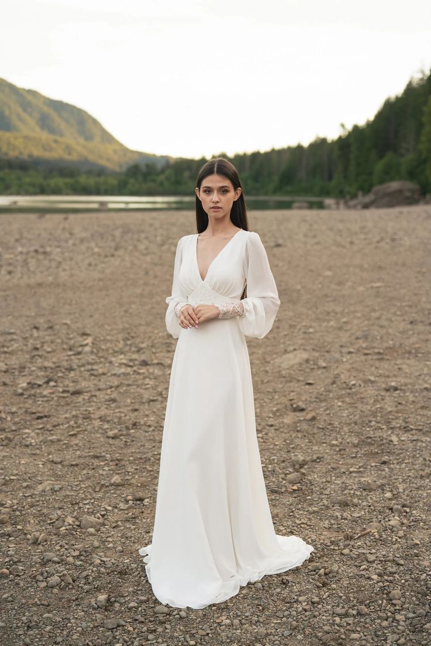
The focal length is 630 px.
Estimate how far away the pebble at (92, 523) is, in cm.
488.3
